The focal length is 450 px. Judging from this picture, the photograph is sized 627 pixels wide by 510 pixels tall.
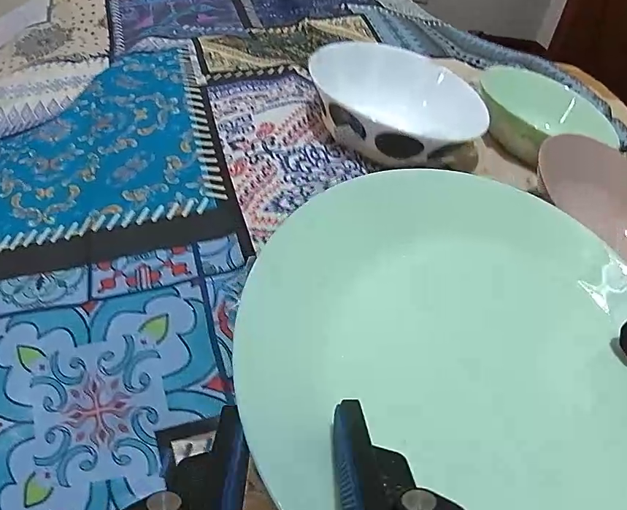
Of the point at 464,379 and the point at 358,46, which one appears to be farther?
the point at 358,46

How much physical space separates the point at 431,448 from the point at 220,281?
0.523ft

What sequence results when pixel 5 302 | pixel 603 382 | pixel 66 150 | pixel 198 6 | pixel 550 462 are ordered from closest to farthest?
pixel 550 462, pixel 603 382, pixel 5 302, pixel 66 150, pixel 198 6

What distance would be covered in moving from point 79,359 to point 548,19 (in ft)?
8.561

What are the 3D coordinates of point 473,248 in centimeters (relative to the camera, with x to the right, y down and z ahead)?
(6.5, -0.3, 17.4)

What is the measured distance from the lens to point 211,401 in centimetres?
20.4

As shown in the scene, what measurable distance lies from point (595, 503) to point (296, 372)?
0.385ft

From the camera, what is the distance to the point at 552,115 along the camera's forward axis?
401 millimetres

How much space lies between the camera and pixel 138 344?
218mm

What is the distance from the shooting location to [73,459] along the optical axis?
0.175 metres

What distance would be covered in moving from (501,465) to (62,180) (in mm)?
329

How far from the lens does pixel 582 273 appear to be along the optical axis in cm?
17.8

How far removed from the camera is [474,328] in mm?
155

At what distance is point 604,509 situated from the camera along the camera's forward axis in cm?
11.4

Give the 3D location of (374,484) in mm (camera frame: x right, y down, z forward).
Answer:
(13, 45, 81)

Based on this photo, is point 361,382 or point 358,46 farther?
point 358,46

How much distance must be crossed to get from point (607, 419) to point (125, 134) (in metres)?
0.371

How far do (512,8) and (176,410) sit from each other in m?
2.420

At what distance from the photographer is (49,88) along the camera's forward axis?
45.7cm

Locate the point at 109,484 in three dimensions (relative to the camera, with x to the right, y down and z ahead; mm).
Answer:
(-94, 104, 171)

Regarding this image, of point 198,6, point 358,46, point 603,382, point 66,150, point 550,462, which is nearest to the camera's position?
point 550,462

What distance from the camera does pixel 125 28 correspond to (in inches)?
22.73

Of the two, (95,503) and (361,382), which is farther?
(95,503)
